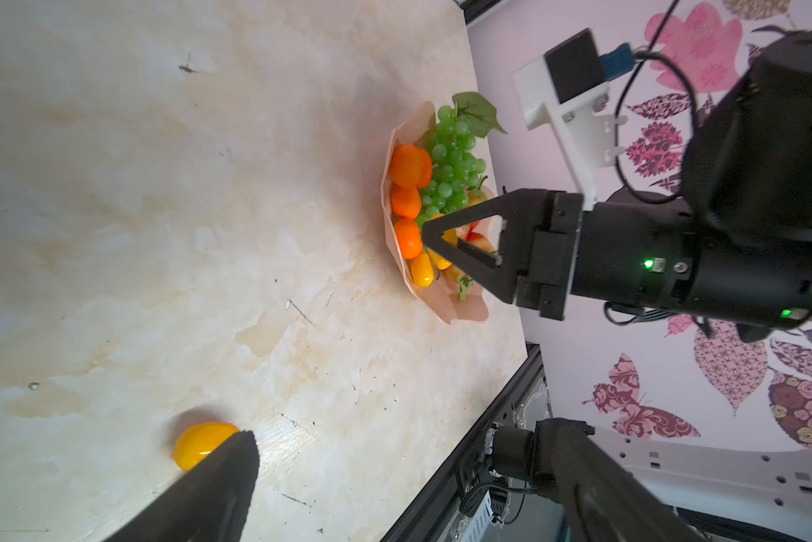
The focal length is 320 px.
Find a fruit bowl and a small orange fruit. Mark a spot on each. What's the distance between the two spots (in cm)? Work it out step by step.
Fruit bowl: at (437, 296), depth ≈ 39.5 cm
Small orange fruit: at (406, 227), depth ≈ 35.2 cm
Difference across the image ≈ 8.5 cm
Depth difference = 39.5 - 35.2 = 4.3 cm
Straight-line distance = √(difference across the image² + depth difference²) = √(8.5² + 4.3²) = 9.5 cm
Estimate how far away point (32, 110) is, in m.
0.167
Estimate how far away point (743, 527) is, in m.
0.293
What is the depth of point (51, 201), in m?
0.168
